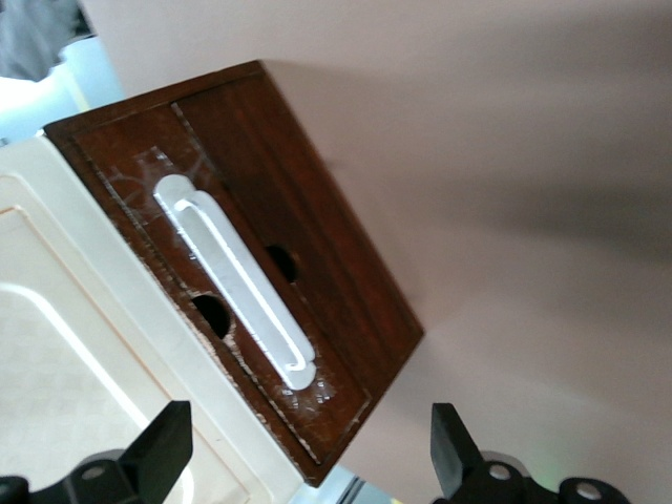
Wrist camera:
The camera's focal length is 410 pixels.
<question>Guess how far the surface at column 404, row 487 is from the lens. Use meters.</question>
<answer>0.812 meters</answer>
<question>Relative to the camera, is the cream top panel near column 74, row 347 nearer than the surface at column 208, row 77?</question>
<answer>yes</answer>
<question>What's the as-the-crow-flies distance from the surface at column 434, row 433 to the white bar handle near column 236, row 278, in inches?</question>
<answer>8.9 inches</answer>
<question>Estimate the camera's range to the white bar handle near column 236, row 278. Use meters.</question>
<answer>0.330 meters</answer>
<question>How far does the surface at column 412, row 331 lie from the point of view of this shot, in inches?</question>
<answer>18.9 inches</answer>
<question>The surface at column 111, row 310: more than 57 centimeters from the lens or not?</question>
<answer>no</answer>
